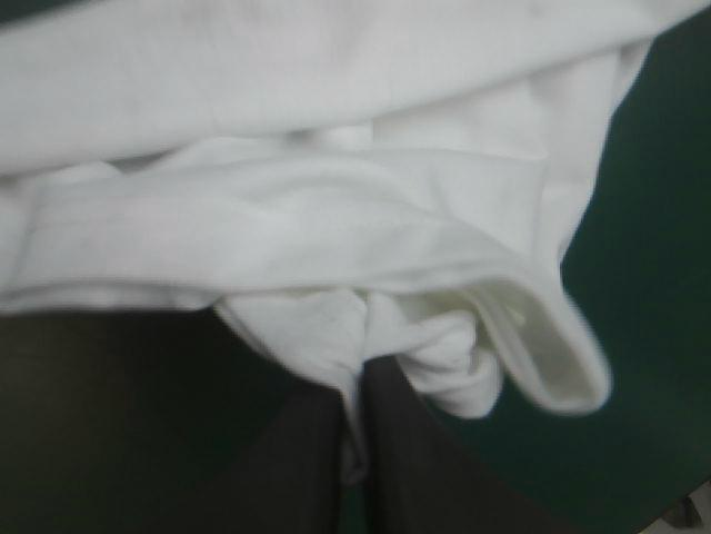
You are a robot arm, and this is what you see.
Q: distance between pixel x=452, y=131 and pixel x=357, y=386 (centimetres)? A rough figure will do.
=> 11 centimetres
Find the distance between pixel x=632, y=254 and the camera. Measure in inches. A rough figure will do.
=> 9 inches
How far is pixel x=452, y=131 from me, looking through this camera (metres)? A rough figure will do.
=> 0.18 metres
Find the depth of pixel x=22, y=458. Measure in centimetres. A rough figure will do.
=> 19 centimetres
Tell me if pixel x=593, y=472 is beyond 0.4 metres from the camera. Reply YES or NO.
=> NO
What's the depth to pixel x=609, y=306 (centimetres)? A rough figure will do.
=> 23 centimetres
